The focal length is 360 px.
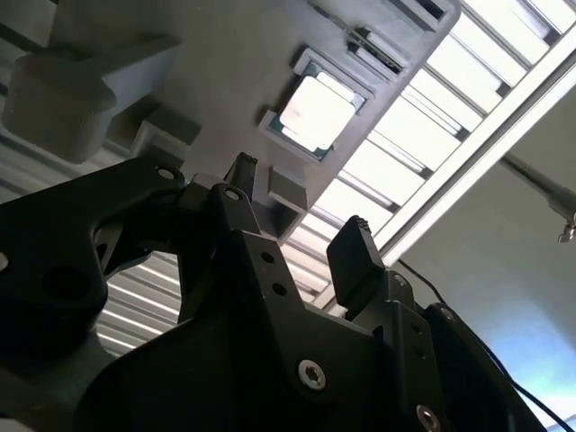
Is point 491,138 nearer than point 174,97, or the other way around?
point 174,97

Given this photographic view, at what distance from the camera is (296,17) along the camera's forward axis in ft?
0.743

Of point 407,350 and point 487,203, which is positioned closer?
point 407,350

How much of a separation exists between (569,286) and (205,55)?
184.5cm

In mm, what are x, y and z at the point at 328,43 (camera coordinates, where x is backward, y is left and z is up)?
(-234, -28, 114)

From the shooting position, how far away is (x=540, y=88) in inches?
10.15

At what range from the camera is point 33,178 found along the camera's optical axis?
0.289 meters

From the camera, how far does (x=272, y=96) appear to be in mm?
252

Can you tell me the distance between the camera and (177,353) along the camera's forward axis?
0.064 meters

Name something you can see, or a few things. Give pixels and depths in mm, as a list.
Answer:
- cpu (316, 112): 243 mm

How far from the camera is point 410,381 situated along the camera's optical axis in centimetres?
7.3

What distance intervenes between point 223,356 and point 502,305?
1823mm

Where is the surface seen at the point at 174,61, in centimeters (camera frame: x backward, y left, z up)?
(-23.8, 7.6, 10.4)

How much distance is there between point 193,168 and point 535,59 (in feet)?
0.859

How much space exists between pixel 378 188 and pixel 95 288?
264 millimetres

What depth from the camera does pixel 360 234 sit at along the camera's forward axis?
0.139 metres

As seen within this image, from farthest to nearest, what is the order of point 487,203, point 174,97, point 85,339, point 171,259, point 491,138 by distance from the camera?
point 487,203 > point 171,259 > point 491,138 > point 174,97 > point 85,339

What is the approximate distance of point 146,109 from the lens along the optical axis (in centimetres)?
25.6
